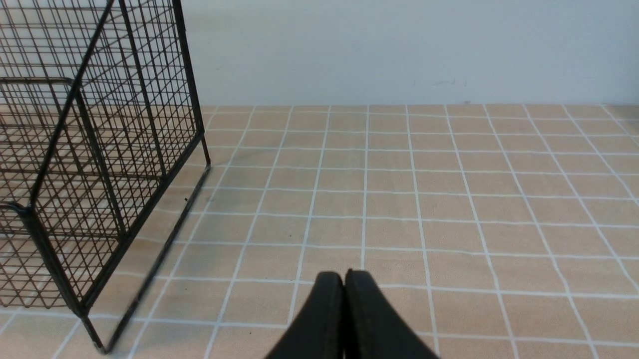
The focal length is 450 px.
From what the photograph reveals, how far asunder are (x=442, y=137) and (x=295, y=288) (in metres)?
0.307

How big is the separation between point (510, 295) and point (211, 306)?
0.239 metres

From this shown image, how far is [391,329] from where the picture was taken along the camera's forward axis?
0.082 meters

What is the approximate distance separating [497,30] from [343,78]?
212 millimetres

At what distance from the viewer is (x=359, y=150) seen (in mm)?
559

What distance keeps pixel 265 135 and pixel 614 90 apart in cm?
48.7

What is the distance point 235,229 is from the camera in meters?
0.441

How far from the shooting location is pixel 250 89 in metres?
0.664

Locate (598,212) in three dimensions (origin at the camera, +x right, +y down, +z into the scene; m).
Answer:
(0.265, 0.025, 0.447)

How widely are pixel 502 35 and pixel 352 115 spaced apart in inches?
8.73

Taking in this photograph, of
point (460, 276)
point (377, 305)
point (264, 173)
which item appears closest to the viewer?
point (377, 305)

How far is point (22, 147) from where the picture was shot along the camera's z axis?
0.530m

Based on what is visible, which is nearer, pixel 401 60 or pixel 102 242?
pixel 102 242

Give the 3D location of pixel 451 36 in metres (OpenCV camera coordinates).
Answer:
(0.161, -0.200, 0.600)

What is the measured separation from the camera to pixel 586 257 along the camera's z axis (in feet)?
1.305

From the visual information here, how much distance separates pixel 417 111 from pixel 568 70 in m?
0.208

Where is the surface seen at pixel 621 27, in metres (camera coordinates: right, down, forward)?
(0.375, -0.206, 0.580)

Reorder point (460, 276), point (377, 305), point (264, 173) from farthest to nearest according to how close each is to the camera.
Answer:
1. point (264, 173)
2. point (460, 276)
3. point (377, 305)

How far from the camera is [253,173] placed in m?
0.522

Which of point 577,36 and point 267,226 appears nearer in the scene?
point 267,226

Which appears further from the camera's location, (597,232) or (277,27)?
(277,27)

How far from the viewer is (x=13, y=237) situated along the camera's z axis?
41.6 centimetres

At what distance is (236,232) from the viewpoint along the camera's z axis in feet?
1.437
